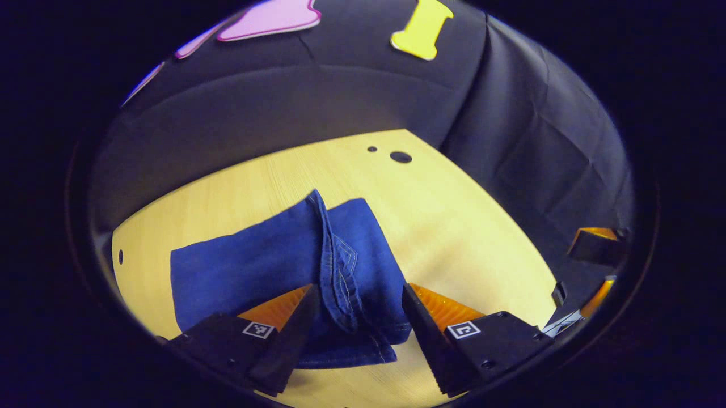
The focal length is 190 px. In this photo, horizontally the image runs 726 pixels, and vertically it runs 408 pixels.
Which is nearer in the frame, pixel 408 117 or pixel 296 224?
pixel 296 224

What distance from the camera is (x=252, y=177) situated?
0.33 meters

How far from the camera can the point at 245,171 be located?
334mm

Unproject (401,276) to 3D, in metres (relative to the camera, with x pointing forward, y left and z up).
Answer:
(0.213, -0.051, -0.099)

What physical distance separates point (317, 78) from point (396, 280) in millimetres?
371

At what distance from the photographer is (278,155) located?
0.38 m

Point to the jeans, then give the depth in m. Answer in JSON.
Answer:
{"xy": [249, 272], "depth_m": 0.186}

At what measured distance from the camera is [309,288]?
0.13 metres

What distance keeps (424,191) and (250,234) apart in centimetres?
32.3

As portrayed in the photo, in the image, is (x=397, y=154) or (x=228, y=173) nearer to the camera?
(x=228, y=173)

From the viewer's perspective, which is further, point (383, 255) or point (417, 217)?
point (417, 217)

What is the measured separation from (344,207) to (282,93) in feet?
0.81

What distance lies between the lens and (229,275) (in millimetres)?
176

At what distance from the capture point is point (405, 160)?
413 mm

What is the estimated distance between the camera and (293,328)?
0.244 feet

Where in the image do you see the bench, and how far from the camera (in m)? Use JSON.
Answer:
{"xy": [454, 215], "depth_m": 0.313}

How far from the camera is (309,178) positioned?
13.37 inches

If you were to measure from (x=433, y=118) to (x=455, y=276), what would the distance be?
1.718 ft

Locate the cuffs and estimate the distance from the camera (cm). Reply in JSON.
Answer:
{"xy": [340, 283], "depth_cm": 19.6}

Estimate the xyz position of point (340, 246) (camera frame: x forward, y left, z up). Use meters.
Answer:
(0.234, 0.029, -0.058)
